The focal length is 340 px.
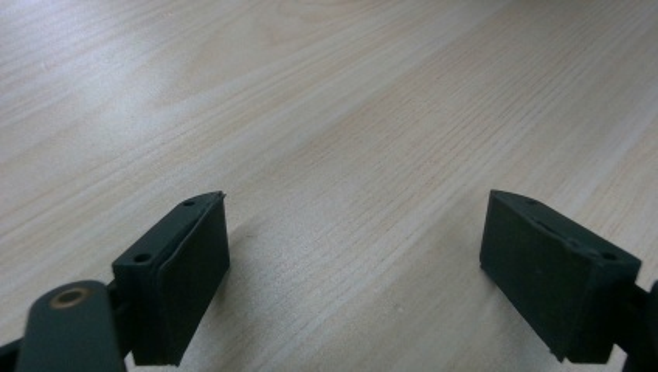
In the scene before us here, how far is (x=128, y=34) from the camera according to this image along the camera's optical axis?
155 mm

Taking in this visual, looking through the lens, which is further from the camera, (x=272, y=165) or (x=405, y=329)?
(x=272, y=165)

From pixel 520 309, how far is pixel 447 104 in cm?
8.7

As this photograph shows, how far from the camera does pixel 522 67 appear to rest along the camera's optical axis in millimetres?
149

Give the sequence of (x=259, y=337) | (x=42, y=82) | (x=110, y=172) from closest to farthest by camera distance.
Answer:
(x=259, y=337)
(x=110, y=172)
(x=42, y=82)

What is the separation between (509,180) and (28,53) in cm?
20.8

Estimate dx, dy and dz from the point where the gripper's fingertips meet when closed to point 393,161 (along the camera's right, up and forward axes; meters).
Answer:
(0.014, 0.016, 0.010)

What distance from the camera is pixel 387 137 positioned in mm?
129

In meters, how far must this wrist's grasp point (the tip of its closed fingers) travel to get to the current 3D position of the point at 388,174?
0.018

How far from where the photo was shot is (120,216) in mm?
111

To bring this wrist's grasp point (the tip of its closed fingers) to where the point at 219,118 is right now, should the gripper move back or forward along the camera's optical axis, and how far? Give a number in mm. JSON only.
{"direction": "forward", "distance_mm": 19}

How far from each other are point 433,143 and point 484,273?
0.050 m

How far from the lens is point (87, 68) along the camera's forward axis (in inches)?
5.68

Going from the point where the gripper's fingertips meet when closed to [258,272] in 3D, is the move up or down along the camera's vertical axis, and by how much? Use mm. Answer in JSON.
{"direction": "down", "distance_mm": 19}

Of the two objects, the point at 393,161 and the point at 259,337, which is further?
the point at 393,161

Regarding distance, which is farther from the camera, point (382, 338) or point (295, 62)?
point (295, 62)

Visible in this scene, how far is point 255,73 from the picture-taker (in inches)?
5.68

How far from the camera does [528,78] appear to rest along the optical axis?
0.146 meters

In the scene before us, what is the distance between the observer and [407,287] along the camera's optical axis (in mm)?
102

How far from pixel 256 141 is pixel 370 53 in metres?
0.068

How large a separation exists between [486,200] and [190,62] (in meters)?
0.133

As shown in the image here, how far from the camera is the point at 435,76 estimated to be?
0.145m

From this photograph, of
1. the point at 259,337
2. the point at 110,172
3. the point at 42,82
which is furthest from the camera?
the point at 42,82

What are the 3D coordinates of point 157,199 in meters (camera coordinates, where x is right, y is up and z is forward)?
(-0.059, -0.004, 0.115)

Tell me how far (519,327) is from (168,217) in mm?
99

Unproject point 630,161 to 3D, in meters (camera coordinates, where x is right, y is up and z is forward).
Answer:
(0.113, 0.009, 0.125)

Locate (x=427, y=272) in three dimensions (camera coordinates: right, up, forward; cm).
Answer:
(3.0, -2.7, 10.4)
